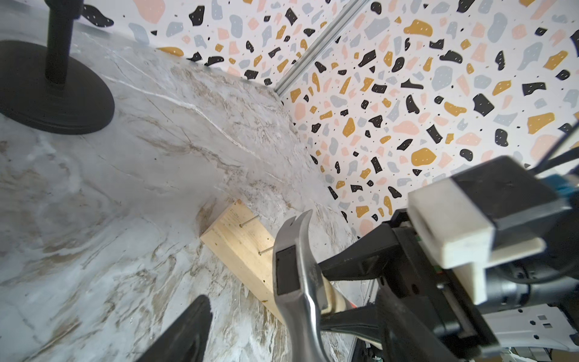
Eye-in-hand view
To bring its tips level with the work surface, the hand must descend 21.5cm.
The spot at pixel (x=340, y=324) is 20.1cm above the work surface.
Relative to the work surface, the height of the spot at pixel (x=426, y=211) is 27.9cm.
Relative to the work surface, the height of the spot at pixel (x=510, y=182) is 31.1cm.
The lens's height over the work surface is 28.9cm.
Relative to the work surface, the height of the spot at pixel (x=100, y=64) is 0.0cm.
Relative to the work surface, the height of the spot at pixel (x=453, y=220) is 28.7cm.
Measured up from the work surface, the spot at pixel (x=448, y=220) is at 28.5cm.
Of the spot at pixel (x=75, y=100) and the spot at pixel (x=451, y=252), the spot at pixel (x=451, y=252) is higher.
